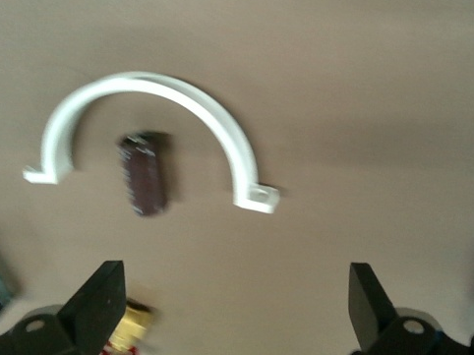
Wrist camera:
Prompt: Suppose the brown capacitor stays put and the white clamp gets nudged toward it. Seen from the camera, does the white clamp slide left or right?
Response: left

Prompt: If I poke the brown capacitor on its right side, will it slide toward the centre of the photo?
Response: no

